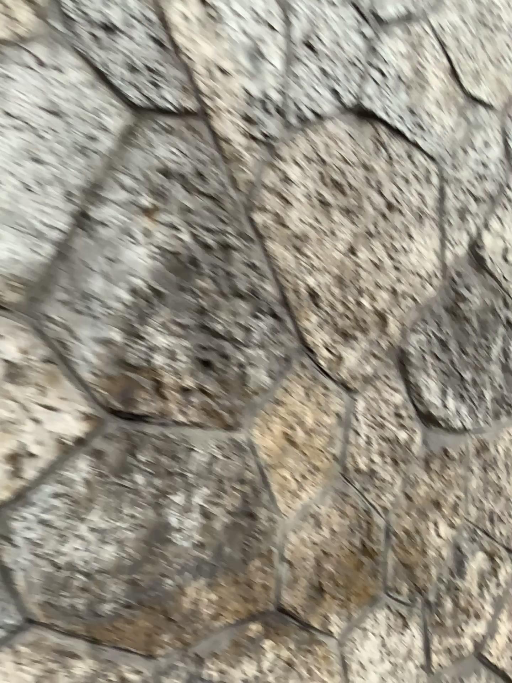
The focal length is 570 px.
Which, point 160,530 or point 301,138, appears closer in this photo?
point 160,530

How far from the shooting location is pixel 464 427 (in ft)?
4.77

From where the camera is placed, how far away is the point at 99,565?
1029 mm

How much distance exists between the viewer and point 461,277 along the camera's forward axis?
147 centimetres

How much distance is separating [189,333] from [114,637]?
574mm

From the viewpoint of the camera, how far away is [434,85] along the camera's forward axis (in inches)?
56.6

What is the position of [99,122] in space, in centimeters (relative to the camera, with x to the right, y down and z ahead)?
(-28, -38, 104)

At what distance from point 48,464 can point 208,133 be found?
2.28 feet

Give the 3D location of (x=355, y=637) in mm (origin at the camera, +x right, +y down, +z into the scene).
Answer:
(223, 680, 1279)

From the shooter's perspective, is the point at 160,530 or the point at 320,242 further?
the point at 320,242

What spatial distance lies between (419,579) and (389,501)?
214mm

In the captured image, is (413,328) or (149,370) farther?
(413,328)

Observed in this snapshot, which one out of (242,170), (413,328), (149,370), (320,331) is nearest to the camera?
(149,370)

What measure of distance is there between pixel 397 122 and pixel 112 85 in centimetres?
69

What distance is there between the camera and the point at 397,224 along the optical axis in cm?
137

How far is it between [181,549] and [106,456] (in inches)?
9.6

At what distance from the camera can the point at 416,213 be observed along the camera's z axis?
1.40m

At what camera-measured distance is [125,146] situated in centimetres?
106

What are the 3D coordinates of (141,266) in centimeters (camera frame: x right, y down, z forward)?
(-21, -13, 107)

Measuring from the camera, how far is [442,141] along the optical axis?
1448 millimetres

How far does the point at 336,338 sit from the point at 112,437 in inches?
21.0

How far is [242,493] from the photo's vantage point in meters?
1.16

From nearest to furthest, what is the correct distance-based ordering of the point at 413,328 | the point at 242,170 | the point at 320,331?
1. the point at 242,170
2. the point at 320,331
3. the point at 413,328
